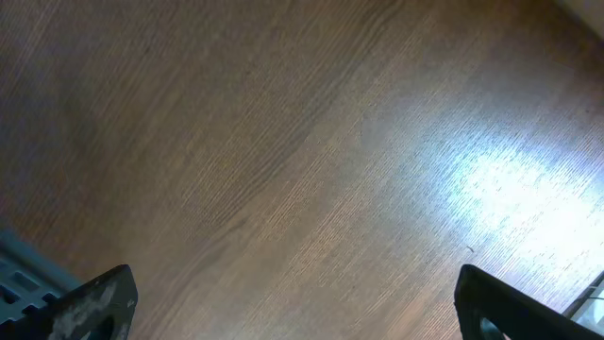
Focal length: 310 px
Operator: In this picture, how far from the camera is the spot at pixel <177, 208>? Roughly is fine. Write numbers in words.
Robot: Thirty-four centimetres.
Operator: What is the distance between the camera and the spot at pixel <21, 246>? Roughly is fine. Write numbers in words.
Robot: Thirty-three centimetres.
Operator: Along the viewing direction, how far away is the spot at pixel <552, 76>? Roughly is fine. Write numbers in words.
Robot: Thirty-two centimetres.
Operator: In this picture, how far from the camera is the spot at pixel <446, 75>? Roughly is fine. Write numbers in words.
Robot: Thirty-two centimetres.
